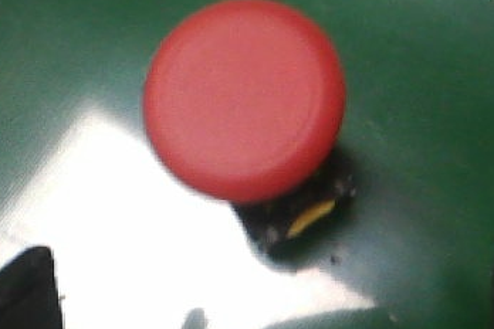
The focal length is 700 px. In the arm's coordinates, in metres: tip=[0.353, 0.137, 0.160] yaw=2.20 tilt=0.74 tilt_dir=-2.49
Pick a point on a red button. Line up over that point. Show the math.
Red button: pixel (243, 88)
Going straight down, the gripper lands at: (293, 325)
Gap right in the picture: about -0.008 m
Gap up in the picture: about 0.037 m
Picture right, in the arm's axes = (cos(yaw), sin(yaw)) = (cos(2.20), sin(2.20)) = (-0.589, 0.808)
Picture up, in the arm's axes = (-sin(yaw), cos(yaw)) = (-0.808, -0.589)
Move = gap right * picture right + gap up * picture up = -0.008 * (-0.589, 0.808) + 0.037 * (-0.808, -0.589) = (-0.025, -0.028) m
Target = tip + move = (0.353, 0.137) + (-0.025, -0.028) = (0.328, 0.109) m
Distance to move = sqrt((-0.025)^2 + (-0.028)^2) = 0.038 m
Lined up before the move (within 0.02 m)? 0.038 >= 0.02, so no
